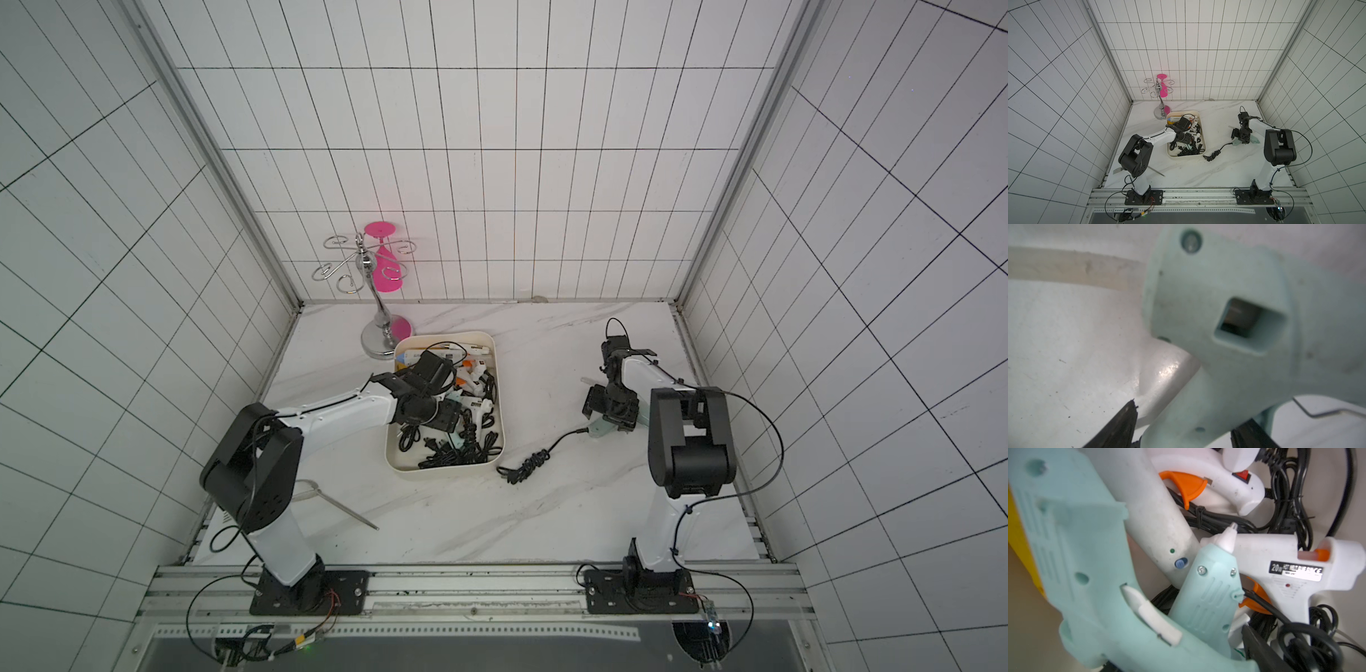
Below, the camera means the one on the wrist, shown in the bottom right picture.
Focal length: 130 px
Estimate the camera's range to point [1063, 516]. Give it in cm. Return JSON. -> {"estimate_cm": 4.6}
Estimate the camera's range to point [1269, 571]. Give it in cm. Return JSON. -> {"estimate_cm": 9.2}
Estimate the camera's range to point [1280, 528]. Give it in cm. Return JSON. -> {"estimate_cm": 11.0}
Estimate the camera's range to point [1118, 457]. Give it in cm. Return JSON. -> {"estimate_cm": 6.7}
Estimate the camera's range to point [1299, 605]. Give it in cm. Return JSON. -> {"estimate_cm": 9.4}
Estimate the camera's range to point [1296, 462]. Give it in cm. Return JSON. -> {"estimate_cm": 9.9}
